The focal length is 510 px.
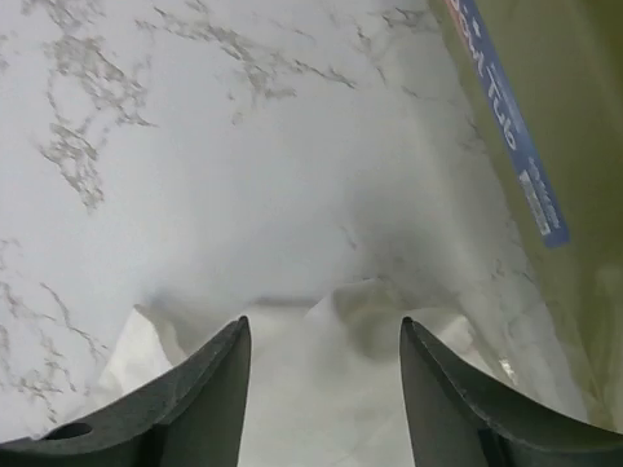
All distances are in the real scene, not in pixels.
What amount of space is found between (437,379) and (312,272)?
13.4 centimetres

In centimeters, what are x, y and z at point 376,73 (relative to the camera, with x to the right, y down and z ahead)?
(3.0, -7.2, 23.1)

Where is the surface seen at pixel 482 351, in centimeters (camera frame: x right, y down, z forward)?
(7.2, 5.0, 20.8)

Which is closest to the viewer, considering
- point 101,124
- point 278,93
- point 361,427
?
point 361,427

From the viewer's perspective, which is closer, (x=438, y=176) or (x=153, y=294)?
(x=438, y=176)

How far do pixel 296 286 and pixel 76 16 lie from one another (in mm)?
184

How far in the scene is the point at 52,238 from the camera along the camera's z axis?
0.266m

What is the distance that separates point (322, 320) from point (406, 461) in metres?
0.071

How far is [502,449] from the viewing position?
6.2 centimetres

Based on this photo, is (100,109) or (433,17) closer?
(433,17)

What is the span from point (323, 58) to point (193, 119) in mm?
69

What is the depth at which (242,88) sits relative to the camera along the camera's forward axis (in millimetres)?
246

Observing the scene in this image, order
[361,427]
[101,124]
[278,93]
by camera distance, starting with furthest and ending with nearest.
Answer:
[101,124] > [278,93] > [361,427]

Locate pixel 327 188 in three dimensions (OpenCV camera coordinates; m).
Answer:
(0.008, -0.020, 0.232)

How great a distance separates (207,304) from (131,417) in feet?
0.532

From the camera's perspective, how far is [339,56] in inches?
9.28

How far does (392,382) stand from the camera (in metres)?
0.213

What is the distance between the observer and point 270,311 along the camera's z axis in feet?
0.762

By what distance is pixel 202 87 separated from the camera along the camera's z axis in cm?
25.2

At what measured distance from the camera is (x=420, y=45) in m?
0.227

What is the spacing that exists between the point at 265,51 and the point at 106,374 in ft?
0.577

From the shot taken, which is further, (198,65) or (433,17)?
(198,65)

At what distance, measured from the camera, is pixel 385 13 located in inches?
9.14
